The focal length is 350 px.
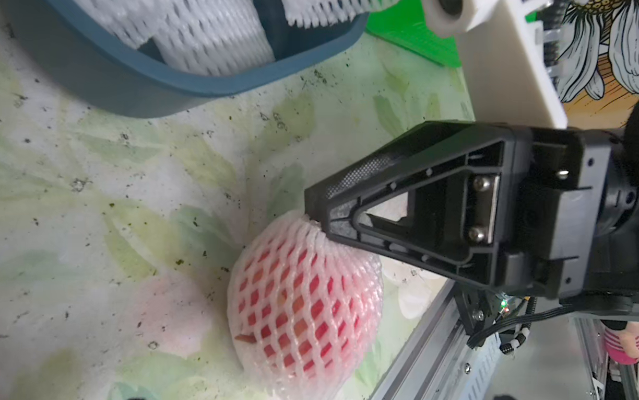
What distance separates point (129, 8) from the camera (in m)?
0.123

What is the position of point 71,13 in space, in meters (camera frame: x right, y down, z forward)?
(-0.062, -0.044, 0.092)

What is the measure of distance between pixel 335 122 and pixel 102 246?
168 mm

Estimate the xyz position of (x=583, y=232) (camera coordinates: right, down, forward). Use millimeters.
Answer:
(111, 13, 146)

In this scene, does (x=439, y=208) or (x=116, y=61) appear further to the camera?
(x=439, y=208)

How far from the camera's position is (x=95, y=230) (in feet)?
0.472

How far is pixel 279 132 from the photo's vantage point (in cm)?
22.0

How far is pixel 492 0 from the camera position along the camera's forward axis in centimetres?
14.9

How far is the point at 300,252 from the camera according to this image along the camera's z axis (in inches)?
5.94

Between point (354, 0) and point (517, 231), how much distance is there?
4.81 inches

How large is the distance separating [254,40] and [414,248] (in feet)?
0.405

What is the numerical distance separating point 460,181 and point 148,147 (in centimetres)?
14.2

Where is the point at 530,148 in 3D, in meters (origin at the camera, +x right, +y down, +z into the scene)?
(0.090, -0.020, 0.151)

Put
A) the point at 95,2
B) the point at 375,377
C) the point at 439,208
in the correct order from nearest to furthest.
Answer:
the point at 95,2 → the point at 439,208 → the point at 375,377

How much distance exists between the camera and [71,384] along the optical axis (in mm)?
130

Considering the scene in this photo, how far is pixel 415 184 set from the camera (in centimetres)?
15.3

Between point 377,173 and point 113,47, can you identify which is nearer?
point 113,47

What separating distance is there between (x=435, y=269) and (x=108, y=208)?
0.476ft

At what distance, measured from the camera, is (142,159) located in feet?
0.529

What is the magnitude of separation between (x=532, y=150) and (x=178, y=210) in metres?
0.162

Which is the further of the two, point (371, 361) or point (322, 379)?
point (371, 361)

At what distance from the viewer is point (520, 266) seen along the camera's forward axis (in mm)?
156

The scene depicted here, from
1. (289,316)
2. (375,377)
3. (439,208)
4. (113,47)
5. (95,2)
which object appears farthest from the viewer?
(375,377)
